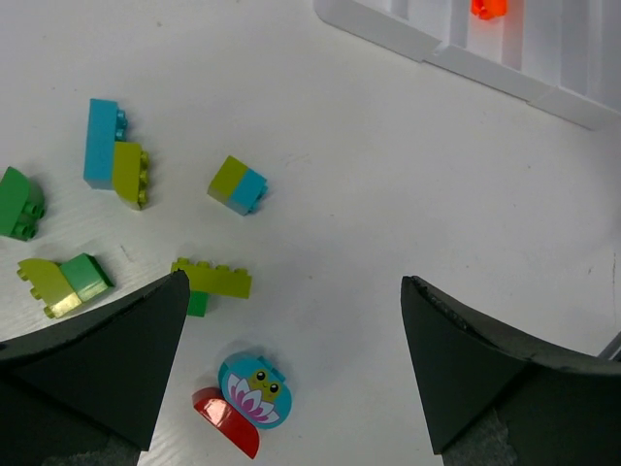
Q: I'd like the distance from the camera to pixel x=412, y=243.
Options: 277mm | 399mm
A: 399mm
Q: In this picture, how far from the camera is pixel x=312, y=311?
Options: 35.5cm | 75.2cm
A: 35.5cm
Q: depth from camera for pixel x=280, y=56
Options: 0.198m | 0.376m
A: 0.376m
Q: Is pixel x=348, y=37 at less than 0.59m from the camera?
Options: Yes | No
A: Yes
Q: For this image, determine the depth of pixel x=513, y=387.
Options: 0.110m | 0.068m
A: 0.068m
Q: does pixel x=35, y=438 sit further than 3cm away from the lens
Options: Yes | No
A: Yes
